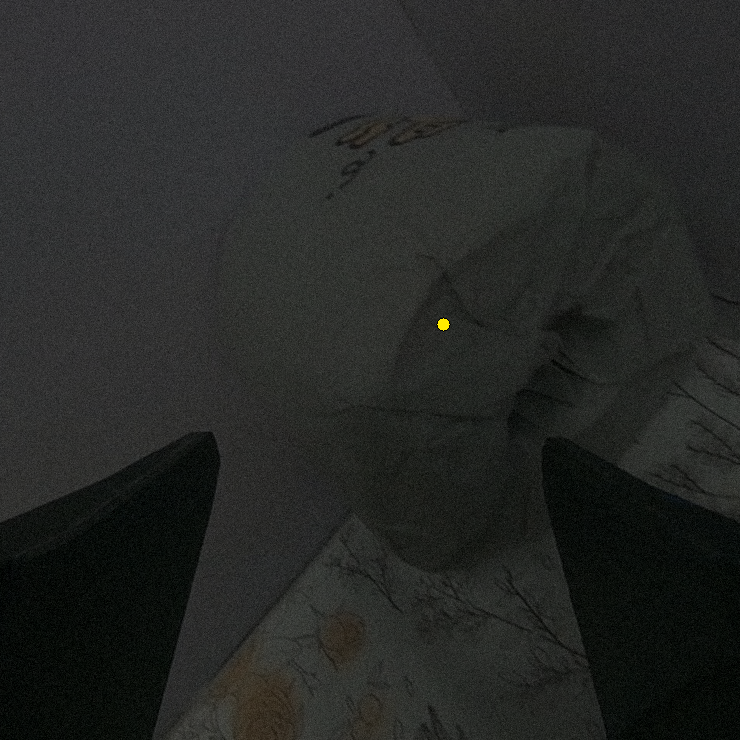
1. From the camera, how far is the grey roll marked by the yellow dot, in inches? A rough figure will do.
5 inches.
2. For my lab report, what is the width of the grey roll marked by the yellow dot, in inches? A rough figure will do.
4 inches.
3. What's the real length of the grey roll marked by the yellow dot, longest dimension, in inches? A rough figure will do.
5 inches.
